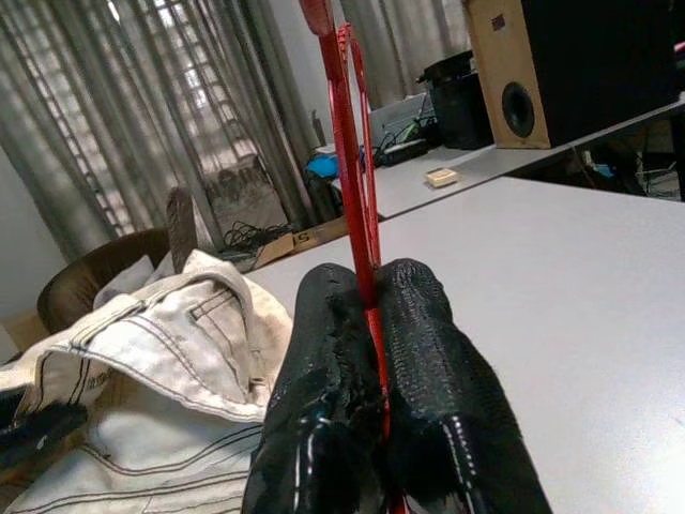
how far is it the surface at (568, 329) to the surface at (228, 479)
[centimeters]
23.2 cm.

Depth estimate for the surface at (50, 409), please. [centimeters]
25.8 cm.

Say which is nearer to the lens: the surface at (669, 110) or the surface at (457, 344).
The surface at (457, 344).

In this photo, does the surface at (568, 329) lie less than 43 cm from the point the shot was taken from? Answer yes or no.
Yes.

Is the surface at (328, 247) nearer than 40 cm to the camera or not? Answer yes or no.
No.

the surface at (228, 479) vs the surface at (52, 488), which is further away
The surface at (52, 488).

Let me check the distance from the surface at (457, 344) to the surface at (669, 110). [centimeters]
95.5 cm.

